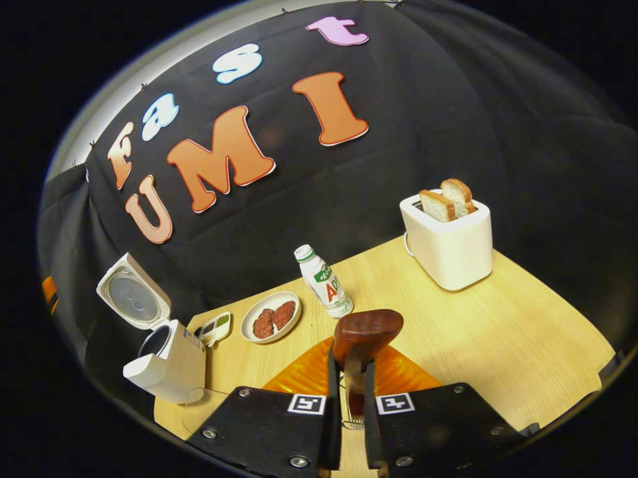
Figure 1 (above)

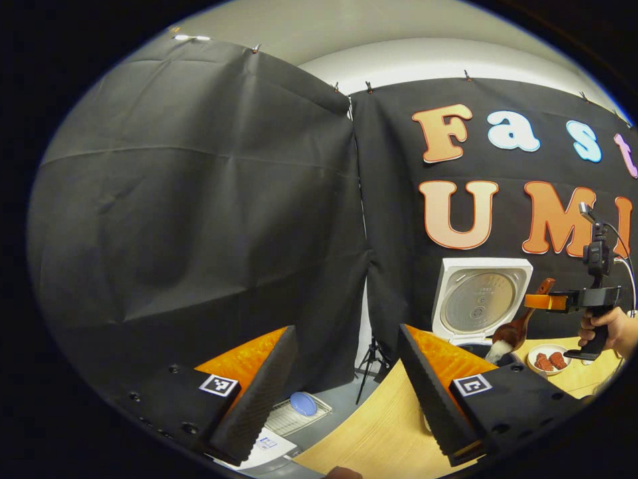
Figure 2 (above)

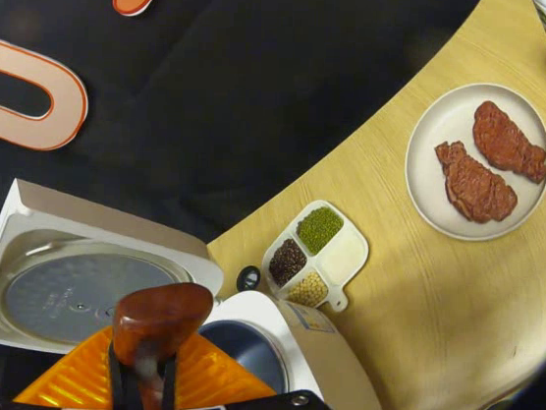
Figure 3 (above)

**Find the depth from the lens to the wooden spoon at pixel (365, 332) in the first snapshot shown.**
3.2 in.

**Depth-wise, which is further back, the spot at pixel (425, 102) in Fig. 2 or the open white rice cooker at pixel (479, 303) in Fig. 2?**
The spot at pixel (425, 102) in Fig. 2 is deeper.

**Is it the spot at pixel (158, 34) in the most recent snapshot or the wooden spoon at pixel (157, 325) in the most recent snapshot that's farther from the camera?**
The spot at pixel (158, 34) in the most recent snapshot is further away.

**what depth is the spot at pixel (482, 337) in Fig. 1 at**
Its depth is about 8.6 in.

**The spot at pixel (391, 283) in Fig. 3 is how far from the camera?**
Approximately 14.8 in.

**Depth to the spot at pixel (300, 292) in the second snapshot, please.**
I'd say 26.2 in.

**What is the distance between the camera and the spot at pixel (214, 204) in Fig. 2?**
Roughly 17.0 in.

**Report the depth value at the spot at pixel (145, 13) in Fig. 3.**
I'd estimate 13.4 in.

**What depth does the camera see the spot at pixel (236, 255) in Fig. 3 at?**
Roughly 25.1 in.

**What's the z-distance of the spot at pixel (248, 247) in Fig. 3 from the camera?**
I'd estimate 24.4 in.

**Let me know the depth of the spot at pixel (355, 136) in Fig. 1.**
23.2 in.

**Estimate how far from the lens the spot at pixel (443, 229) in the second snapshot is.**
Its depth is about 30.6 in.

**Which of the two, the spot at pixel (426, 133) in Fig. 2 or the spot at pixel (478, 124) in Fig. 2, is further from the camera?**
That's the spot at pixel (426, 133) in Fig. 2.

